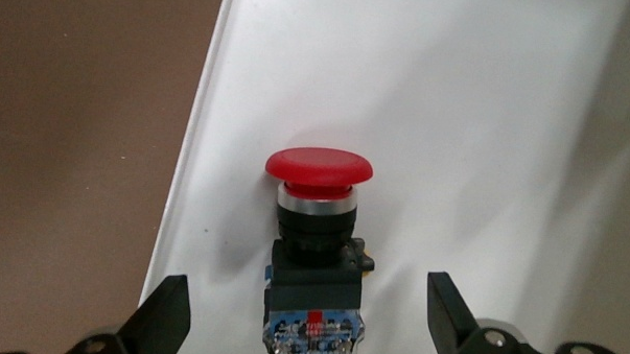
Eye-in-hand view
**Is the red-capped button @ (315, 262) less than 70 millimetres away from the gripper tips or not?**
yes

